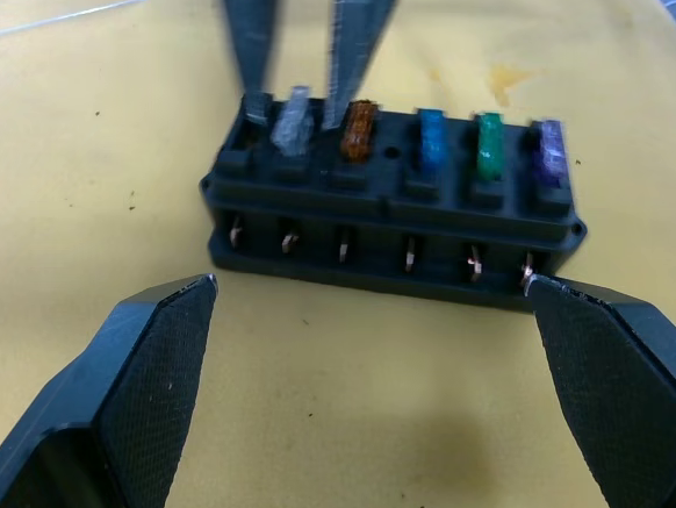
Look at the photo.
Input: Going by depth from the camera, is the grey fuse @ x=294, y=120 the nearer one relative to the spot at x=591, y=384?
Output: nope
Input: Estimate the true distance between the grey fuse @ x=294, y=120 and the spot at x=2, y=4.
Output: ~18.7 centimeters
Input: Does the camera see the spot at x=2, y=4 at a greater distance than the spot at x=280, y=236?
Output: yep
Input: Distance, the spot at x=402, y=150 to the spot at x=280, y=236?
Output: ~4.0 centimeters
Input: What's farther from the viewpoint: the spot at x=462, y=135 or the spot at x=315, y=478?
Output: the spot at x=462, y=135
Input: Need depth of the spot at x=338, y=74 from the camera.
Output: ~11.4 centimeters
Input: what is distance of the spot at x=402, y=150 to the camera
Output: ~12.0 centimeters
